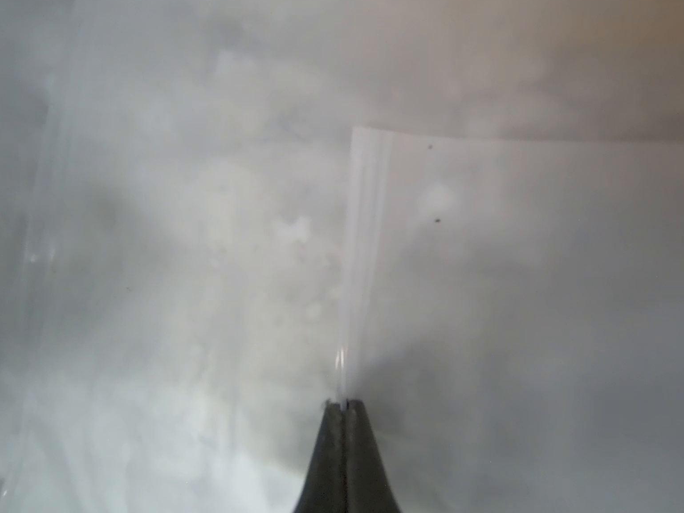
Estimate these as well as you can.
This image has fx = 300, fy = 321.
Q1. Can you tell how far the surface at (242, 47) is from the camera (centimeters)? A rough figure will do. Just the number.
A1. 10

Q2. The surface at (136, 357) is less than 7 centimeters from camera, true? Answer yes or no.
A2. No.

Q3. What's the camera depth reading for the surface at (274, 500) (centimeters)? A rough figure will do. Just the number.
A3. 11

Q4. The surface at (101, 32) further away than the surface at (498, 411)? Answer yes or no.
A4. Yes.

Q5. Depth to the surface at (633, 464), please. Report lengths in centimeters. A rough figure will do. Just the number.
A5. 8

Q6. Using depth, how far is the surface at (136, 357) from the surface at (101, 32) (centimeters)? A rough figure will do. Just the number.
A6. 12

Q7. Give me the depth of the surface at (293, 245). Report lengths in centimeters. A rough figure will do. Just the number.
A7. 10

